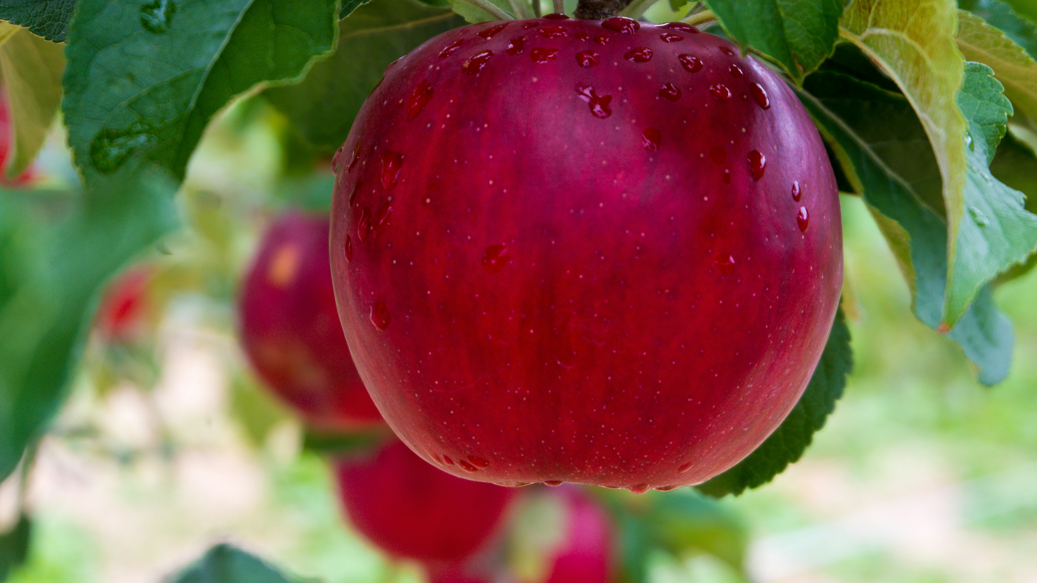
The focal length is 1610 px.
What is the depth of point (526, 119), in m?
0.26
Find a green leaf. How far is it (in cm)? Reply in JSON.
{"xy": [953, 137], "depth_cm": 23.8}
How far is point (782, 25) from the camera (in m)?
0.25
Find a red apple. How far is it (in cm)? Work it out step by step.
Pixel: (584, 252)
Endpoints: (332, 220), (838, 281)
Size in the image = √((838 - 332)² + (281 - 220)²) = 510 px
Actual size ≈ 8.3 cm
Distance = focal length · actual size / size in the image = 1610 · 8.3 / 510 = 26.2 cm
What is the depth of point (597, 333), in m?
0.26
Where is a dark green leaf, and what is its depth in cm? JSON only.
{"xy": [214, 0], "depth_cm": 24.4}
